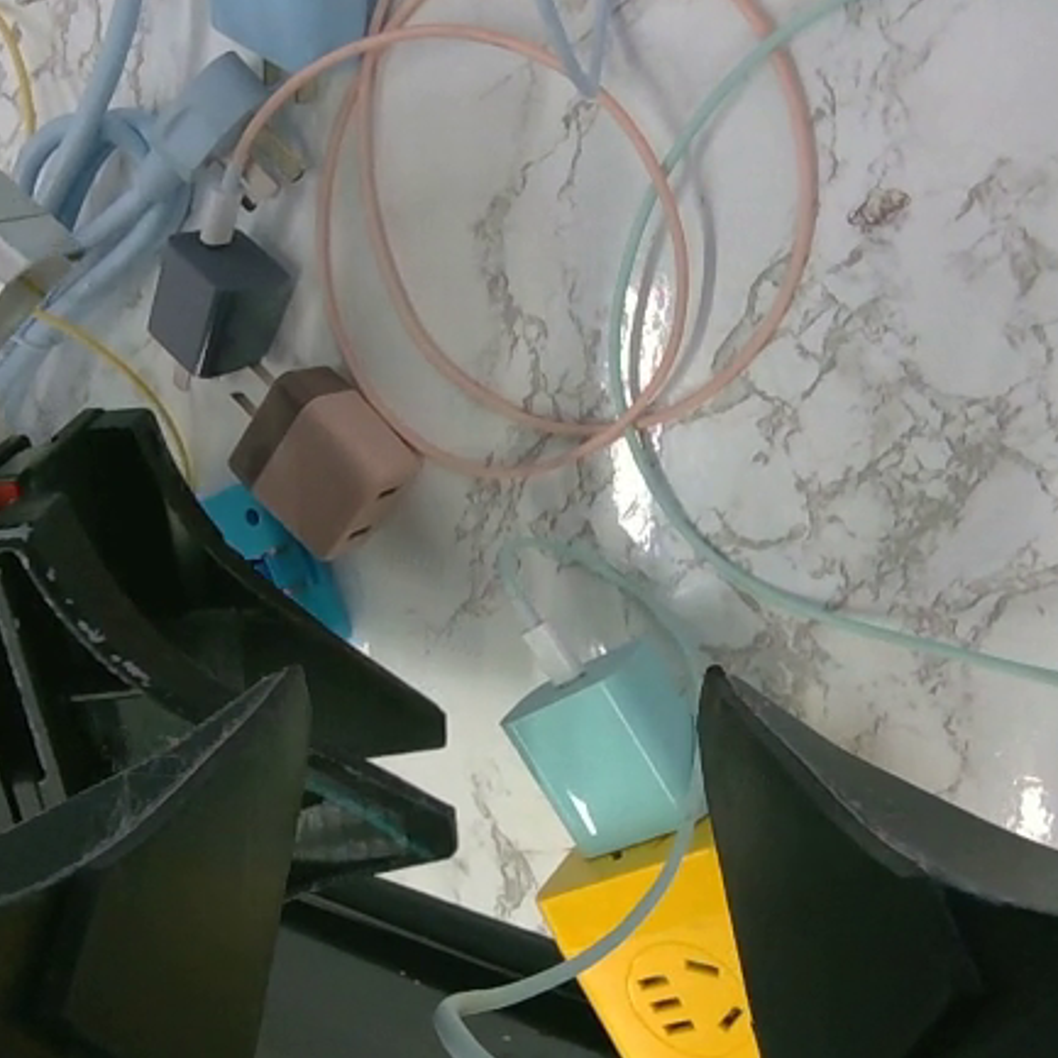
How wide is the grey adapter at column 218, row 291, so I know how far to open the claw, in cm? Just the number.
3.6
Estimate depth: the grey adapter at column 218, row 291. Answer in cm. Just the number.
27.2
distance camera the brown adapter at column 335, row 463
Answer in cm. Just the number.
27.5
